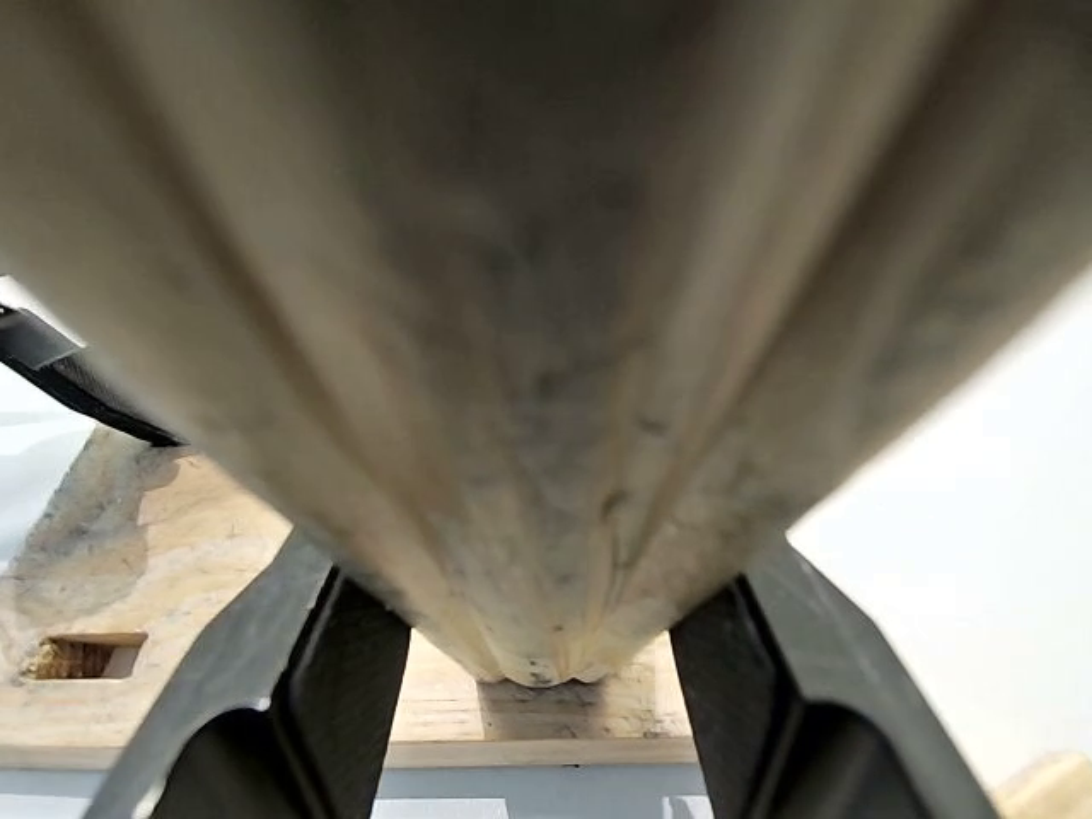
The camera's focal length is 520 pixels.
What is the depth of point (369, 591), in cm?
7.1
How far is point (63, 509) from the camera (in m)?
0.196
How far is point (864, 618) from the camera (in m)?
0.061
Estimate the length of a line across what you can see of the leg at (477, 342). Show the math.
Physical size ≈ 8.1 cm
Edge pixels: (86, 342), (1007, 342)
Size in the image = 1007 - 86 = 921 px
